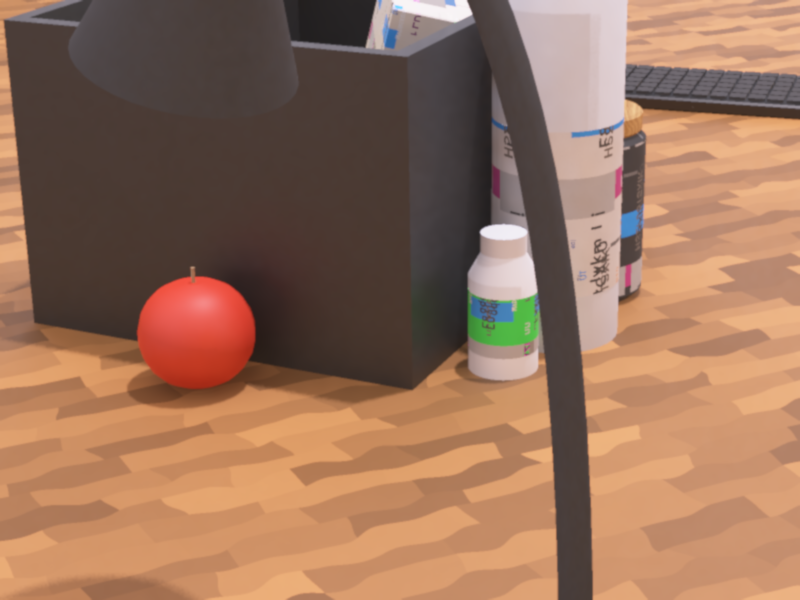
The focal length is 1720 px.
Give an estimate of the distance between the bottle at (503,307) and the spot at pixel (648,109). (in centimeters) Number only. -> 70.2
what depth is the bottle at (503,307) at
(in centimeters) Number only. -> 110.6
The keyboard at (713,91): more than 400 centimetres from the lens or not? (yes/no) -> no
What is the depth value of the spot at pixel (648,109), in centimeters? Number only. -> 175.3
Which is closest to the camera between the spot at pixel (718,159) and the spot at pixel (269,189)? -> spot at pixel (269,189)
